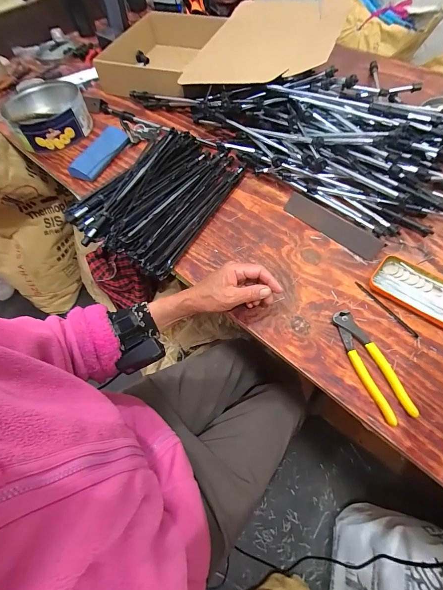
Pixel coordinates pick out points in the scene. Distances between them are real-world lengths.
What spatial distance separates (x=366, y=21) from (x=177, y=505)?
191.9 centimetres

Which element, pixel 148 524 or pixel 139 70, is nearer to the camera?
pixel 148 524

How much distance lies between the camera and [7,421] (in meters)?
0.21

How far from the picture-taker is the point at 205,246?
0.57 meters

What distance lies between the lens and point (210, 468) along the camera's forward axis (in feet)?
1.77

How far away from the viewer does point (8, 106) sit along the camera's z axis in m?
0.81

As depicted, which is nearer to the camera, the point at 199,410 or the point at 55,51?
the point at 199,410

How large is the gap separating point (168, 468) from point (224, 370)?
27.1 cm

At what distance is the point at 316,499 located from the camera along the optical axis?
0.96m

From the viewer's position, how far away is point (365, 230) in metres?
0.54

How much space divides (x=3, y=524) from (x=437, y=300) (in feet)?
1.88

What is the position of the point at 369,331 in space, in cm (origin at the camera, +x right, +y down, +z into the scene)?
(22.9, 5.6, 45.1)

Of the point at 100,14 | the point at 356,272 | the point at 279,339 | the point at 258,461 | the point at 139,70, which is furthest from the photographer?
the point at 100,14

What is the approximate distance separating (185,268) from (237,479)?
16.03 inches

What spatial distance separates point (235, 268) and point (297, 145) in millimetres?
339

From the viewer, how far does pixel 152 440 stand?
442mm

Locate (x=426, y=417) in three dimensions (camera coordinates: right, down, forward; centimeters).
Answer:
(27.2, 16.3, 38.2)

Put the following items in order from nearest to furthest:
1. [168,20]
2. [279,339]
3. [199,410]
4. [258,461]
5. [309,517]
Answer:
[279,339], [258,461], [199,410], [309,517], [168,20]

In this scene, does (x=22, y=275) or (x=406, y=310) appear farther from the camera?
(x=22, y=275)

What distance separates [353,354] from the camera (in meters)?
0.42

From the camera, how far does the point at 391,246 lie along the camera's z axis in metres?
0.53

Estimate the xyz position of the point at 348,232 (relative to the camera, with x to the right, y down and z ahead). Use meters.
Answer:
(0.234, -0.115, 0.542)

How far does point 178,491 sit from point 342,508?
0.84m
